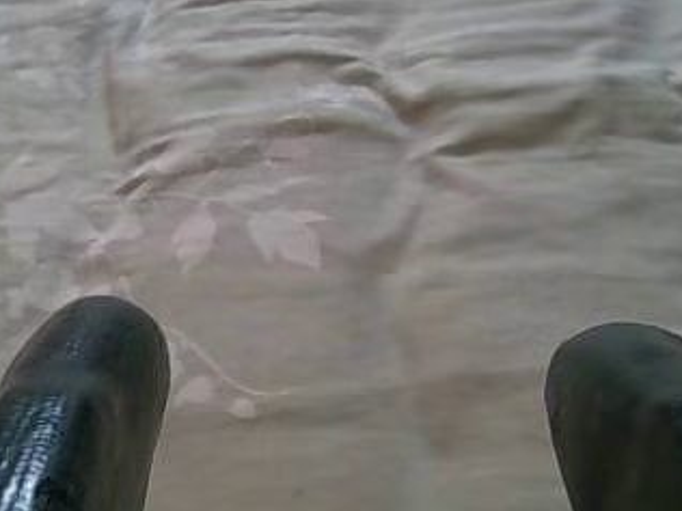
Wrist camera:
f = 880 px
If I'm looking through this camera, how far away is the point at x=320, y=169, in centimetres? Answer: 31.0 cm
what is distance of the point at x=180, y=302 to the camera
[centimetres] Answer: 28.2 cm
Guess how far the point at x=406, y=26 is from the lens. [centimetres] Answer: 35.1 cm
At what distance from the camera does the point at x=447, y=417 appear, in centimetres? Answer: 25.2 cm
Camera-to-point at x=370, y=302 range, in centimetres? Answer: 27.6 cm
What's the range from the camera to the point at x=277, y=180, in centimetres? Answer: 30.9 cm
Depth estimate for the point at x=646, y=464, please. [centimetres] Answer: 7.6 cm
